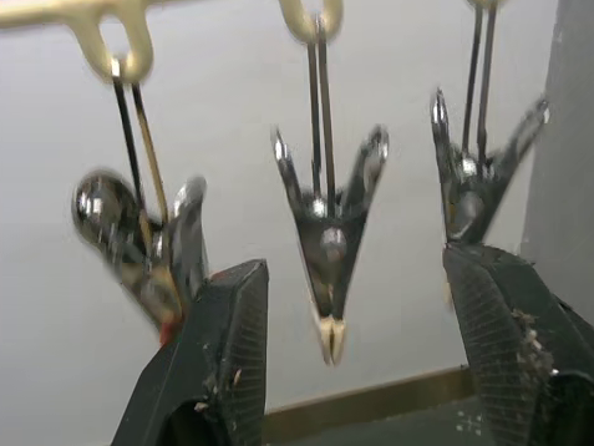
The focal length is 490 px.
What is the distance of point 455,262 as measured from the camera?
0.316ft

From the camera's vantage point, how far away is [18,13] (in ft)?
0.570

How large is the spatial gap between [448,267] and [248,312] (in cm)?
4.3

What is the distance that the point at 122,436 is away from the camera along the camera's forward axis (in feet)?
0.207

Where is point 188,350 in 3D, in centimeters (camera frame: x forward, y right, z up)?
(7.2, -1.6, -1.9)

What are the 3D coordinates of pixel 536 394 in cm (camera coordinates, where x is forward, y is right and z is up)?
(6.4, 3.3, -2.3)

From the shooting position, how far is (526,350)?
66mm

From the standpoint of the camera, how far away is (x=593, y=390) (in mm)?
60

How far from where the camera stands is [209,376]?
6.8 cm

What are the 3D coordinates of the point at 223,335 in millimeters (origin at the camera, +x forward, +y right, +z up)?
(74, -11, -17)

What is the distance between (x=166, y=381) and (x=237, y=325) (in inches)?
0.56

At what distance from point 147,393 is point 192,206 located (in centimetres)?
8.0

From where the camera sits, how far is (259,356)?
0.290 feet

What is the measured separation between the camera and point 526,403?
0.218 feet

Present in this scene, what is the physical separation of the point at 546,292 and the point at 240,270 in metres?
0.060

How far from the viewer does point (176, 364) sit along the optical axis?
2.78 inches
